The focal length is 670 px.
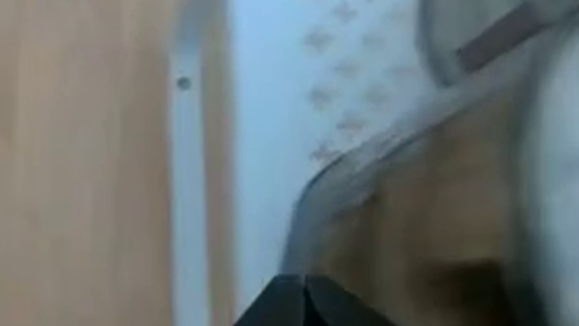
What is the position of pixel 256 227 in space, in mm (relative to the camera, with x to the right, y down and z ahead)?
(-8, 16, 162)

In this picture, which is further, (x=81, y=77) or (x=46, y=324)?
(x=81, y=77)

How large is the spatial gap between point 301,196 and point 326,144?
0.051ft

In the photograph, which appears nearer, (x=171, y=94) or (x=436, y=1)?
(x=436, y=1)

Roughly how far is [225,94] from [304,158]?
0.027m

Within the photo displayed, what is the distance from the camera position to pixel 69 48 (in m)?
0.299

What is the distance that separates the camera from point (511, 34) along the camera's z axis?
16.5cm

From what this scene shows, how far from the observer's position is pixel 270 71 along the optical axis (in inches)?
6.84

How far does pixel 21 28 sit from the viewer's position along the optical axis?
0.967ft

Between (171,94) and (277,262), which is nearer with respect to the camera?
(277,262)

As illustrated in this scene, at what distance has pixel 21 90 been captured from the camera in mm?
288

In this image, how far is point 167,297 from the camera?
0.939ft

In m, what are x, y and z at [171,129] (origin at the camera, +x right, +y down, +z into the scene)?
(-0.055, -0.015, 0.304)

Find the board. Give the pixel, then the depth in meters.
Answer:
[281,57], 0.176 meters

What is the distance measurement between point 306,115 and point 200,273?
0.464 ft

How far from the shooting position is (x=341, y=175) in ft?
0.541

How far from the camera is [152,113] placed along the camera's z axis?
11.97 inches

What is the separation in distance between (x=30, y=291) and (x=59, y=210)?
3.6 cm
